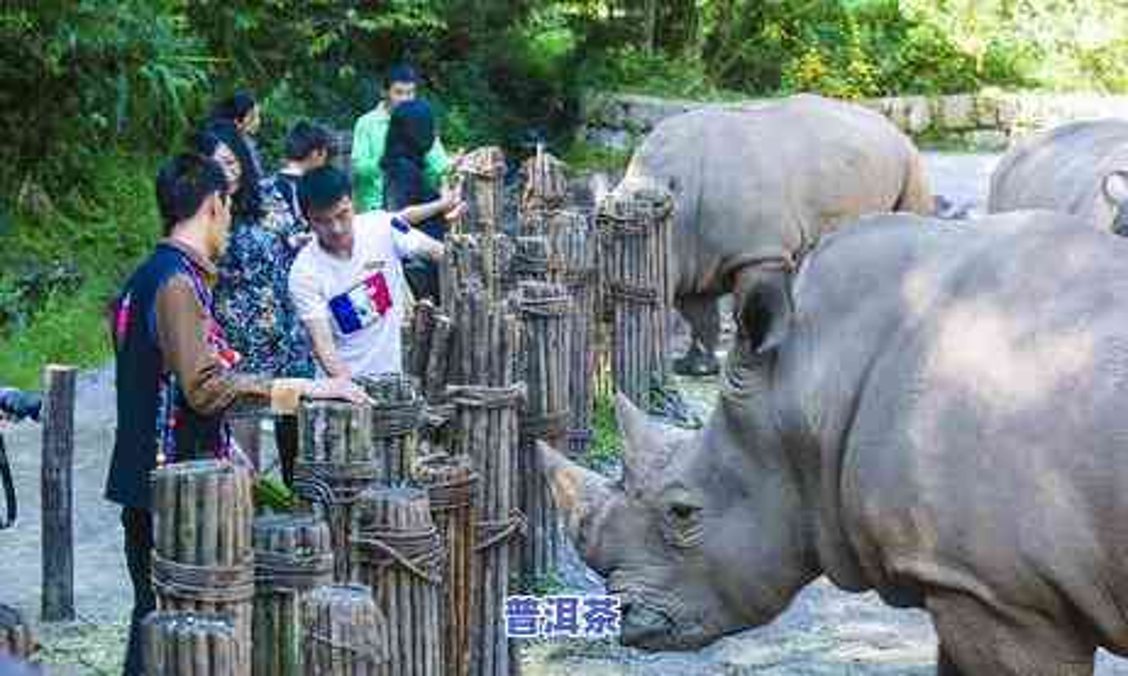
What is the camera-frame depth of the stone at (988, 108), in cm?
1987.5
